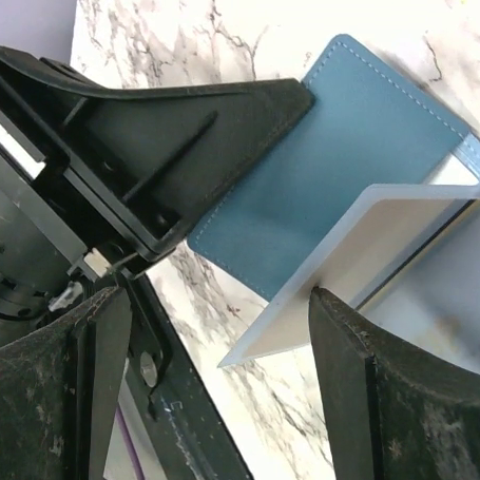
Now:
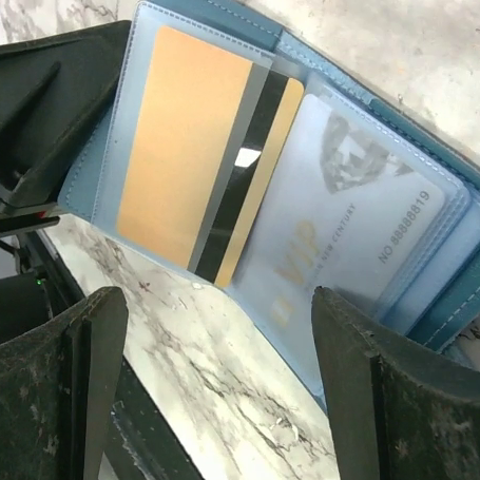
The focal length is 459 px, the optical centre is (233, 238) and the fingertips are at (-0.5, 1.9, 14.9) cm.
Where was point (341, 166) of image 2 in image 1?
out of view
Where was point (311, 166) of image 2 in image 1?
[475, 275]
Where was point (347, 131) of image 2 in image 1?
out of view
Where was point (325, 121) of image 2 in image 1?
out of view
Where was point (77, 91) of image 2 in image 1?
[231, 145]
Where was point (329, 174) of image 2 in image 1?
out of view
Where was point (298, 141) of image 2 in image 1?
[465, 247]
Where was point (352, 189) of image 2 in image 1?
out of view
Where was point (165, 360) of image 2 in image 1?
[242, 382]
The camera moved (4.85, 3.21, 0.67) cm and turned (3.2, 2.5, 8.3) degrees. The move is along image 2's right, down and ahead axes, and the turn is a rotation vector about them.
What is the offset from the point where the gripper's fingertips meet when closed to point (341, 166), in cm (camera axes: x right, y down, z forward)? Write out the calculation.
Match in image 1: out of view, so can't triangulate
Depth ≈ 13.4 cm
Right of the camera = (x - centre x) * depth / focal length = (341 - 233) * 13.4 / 459 = 3.2 cm
Down from the camera = (y - centre y) * depth / focal length = (166 - 238) * 13.4 / 459 = -2.1 cm
Offset = (right, down, depth) - fingertips = (3.2, -2.1, 13.4) - (-0.5, 1.9, 14.9) = (3.7, -4.0, -1.5) cm
Between the fingers? no
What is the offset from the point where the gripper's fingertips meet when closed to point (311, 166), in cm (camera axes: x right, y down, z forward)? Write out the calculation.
Match in image 1: (475, 275)
Lens distortion: small
Without the rotation = (475, 275) rotated by (-3.2, -2.5, -8.3) degrees = (455, 266)
Shift in x = 455 - 311 = 144 px
Pixels from centre = 455 - 233 = 222 px
Depth = (focal length * move right - pixels from centre * move ahead) / shift = (459 * 4.85 - 222 * 0.67) / 144 = (2226.15 - 148.74) / 144 = 2077.41 / 144 = 14.4 cm
Right of the camera = (x - centre x) * depth / focal length = (311 - 233) * 14.4 / 459 = 2.4 cm
Down from the camera = (y - centre y) * depth / focal length = (166 - 238) * 14.4 / 459 = -2.3 cm
Offset = (right, down, depth) - fingertips = (2.4, -2.3, 14.4) - (-0.5, 1.9, 14.9) = (2.9, -4.2, -0.5) cm
Between the fingers? no
